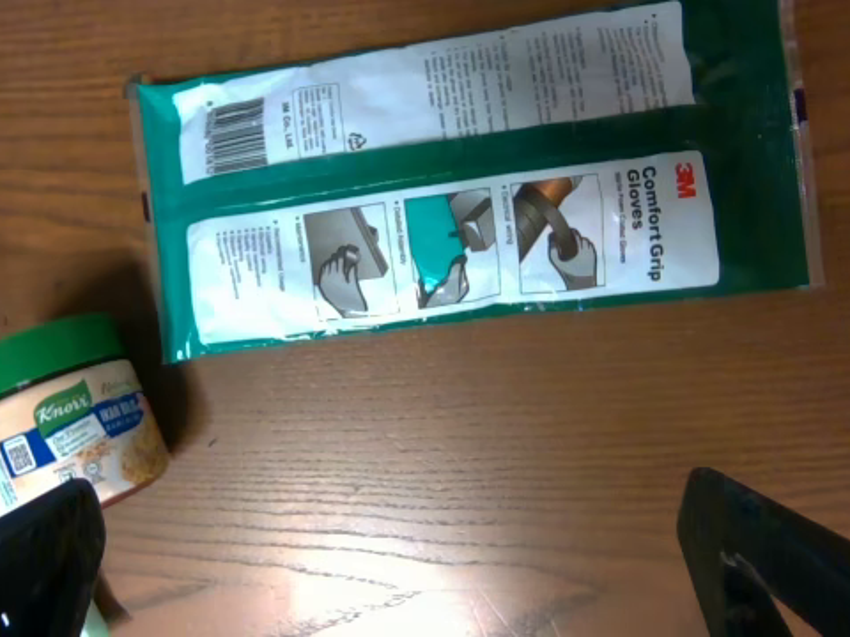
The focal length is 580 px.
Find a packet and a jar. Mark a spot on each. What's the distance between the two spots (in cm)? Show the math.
Packet: pixel (381, 188), depth ≈ 26.4 cm
Jar: pixel (68, 418), depth ≈ 24.3 cm
Offset across the image ≈ 16.8 cm
Depth offset = 26.4 − 24.3 = 2.1 cm
Straight-line distance = √(offset across the image² + depth offset²) = √(16.8² + 2.1²) = 16.9 cm
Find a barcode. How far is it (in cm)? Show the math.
Pixel: (232, 135)
Edge pixels: (232, 103), (237, 168)
Apparent size = √((237 − 232)² + (168 − 103)²) = 65 px
Real size ≈ 3.3 cm
Distance = focal length × real size / apparent size = 580 × 3.3 / 65 = 29.4 cm
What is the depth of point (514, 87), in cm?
25.9
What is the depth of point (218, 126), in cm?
27.9
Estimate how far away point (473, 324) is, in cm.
27.9
